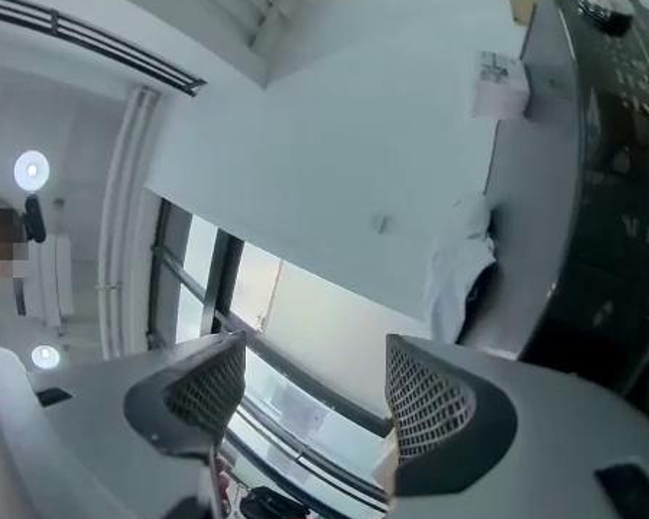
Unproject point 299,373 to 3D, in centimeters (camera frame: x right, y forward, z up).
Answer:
(-19.5, 173.1, -95.0)

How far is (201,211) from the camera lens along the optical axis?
5.895ft

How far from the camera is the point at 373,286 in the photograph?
3.664 feet

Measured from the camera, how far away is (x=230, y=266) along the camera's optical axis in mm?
2094

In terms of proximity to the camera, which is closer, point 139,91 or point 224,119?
point 224,119

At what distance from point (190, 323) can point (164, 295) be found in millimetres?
899

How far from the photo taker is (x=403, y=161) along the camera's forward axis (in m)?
0.995

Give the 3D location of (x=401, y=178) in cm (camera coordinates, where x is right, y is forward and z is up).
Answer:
(38.4, 100.9, 39.4)

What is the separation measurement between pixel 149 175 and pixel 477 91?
146.52 inches

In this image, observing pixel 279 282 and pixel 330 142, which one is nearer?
pixel 330 142

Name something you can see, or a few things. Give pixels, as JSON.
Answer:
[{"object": "dark control panel", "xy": [619, 81]}]

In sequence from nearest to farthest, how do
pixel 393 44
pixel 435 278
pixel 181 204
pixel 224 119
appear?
pixel 435 278 < pixel 393 44 < pixel 224 119 < pixel 181 204

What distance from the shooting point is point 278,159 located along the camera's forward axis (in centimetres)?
135.4

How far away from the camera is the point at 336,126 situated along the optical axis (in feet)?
3.762

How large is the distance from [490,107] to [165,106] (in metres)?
3.954

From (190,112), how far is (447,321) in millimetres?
2992

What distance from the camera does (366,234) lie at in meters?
1.116

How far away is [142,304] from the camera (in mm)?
3157
